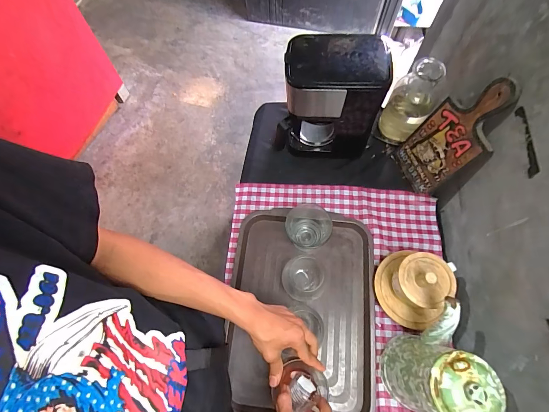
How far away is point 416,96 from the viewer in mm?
633

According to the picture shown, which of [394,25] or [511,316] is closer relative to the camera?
[511,316]

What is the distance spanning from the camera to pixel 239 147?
59.65 inches

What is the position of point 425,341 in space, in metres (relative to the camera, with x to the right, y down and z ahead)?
(0.255, 0.229, 0.490)

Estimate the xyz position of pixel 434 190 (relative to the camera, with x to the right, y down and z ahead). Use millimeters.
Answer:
(364, -36, 659)

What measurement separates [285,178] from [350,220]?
0.19 m

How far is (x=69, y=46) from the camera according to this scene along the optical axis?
1192 mm

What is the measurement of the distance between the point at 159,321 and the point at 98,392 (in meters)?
0.09

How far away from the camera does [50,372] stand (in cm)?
25.9

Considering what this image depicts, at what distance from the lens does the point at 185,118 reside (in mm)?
1579

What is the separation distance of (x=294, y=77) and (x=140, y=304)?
0.44 m

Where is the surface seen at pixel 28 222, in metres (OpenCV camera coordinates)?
(-0.227, 0.016, 0.268)

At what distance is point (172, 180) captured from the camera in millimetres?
1475

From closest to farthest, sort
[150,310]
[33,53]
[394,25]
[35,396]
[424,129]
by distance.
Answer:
[35,396] < [150,310] < [424,129] < [33,53] < [394,25]

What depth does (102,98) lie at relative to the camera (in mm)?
1409

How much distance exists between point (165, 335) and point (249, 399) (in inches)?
11.40

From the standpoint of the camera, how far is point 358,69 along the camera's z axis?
52.9cm

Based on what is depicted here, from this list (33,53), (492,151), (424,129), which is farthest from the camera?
(33,53)

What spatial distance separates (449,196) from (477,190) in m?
0.08

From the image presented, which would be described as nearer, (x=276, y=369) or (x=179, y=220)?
(x=276, y=369)

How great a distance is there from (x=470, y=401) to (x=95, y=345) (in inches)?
18.08

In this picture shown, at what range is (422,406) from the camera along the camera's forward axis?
0.45 m

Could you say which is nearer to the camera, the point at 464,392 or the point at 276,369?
the point at 464,392
